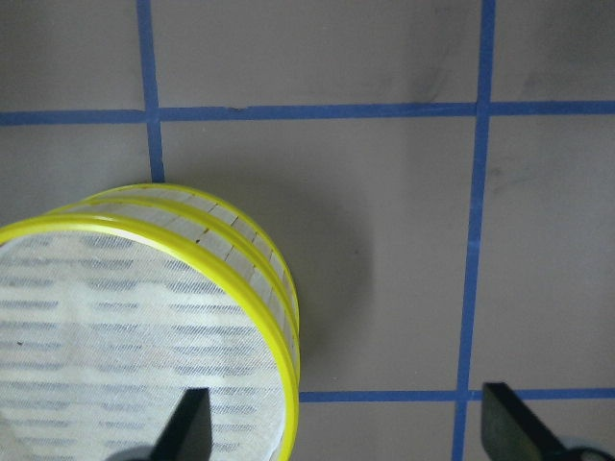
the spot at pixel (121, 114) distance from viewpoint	327mm
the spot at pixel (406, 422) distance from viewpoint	386mm
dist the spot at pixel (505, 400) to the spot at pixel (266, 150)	247mm
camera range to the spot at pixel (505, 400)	131mm
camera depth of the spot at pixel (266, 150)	333mm
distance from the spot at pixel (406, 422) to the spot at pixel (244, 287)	236mm
